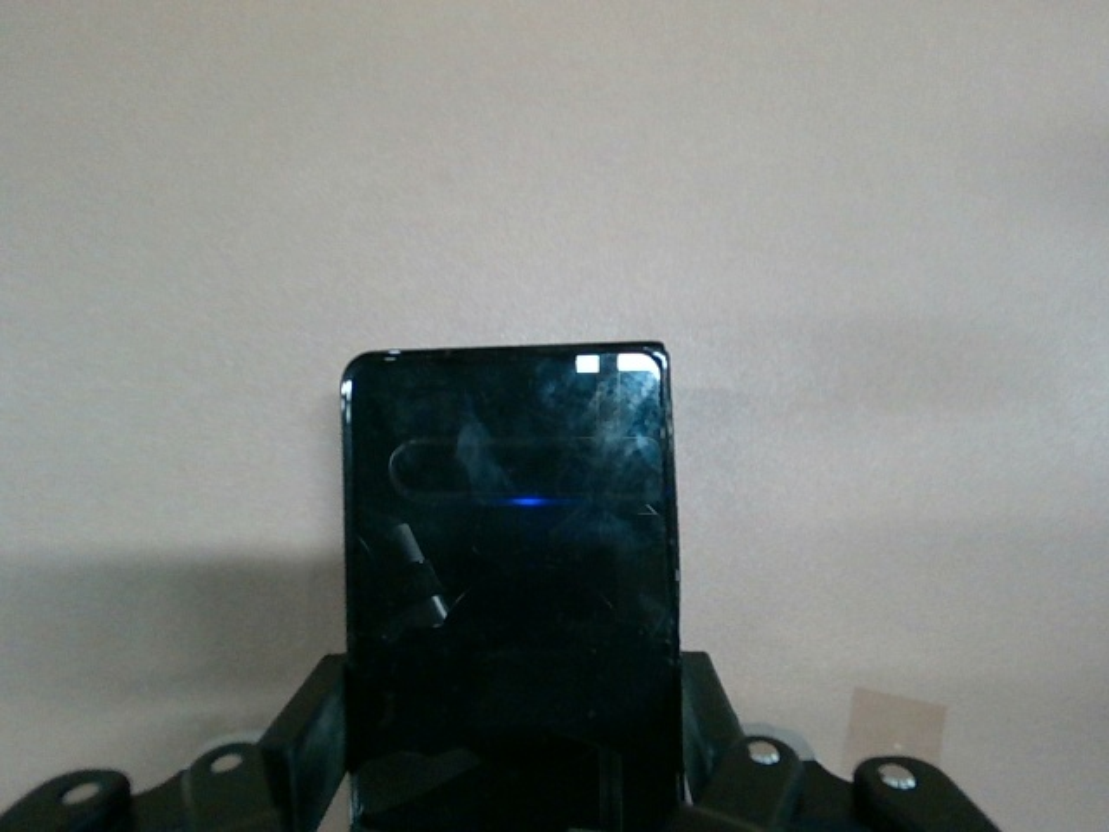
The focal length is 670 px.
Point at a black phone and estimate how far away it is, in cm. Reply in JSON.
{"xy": [513, 657], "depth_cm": 13.9}
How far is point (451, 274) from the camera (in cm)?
18.2
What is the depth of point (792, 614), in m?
0.188
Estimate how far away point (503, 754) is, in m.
0.138
